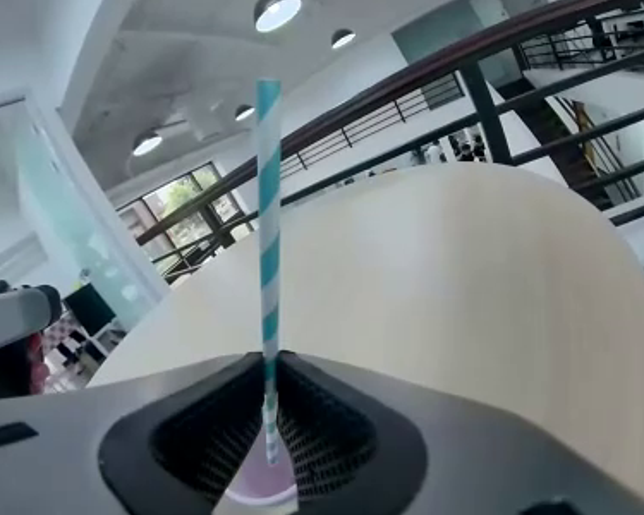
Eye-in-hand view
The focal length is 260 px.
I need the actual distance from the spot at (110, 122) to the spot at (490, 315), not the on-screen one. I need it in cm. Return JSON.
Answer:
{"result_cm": 510}
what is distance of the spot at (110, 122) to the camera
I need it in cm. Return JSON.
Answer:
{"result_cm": 303}
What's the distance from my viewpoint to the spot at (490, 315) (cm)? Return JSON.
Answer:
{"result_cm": 21}
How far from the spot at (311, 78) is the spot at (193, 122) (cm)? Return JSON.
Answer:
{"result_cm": 350}
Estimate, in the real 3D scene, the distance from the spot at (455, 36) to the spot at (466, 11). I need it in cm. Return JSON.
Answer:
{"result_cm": 67}
